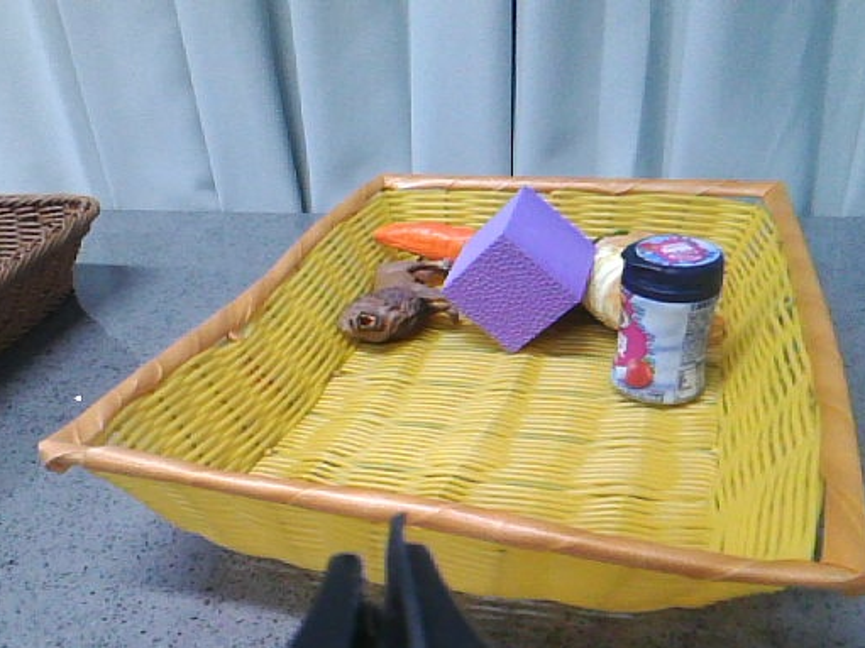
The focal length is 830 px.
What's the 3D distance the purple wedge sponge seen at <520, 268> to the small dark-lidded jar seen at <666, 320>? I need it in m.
Around 0.086 meters.
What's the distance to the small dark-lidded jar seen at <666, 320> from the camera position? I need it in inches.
I'd estimate 16.4 inches.
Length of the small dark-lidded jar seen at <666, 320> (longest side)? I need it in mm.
About 88 millimeters.
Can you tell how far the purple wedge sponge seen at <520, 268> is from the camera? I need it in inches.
Approximately 18.2 inches.
